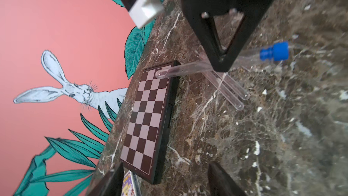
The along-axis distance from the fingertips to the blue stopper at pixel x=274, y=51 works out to 6.1 centimeters.
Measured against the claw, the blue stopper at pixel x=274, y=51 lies right.
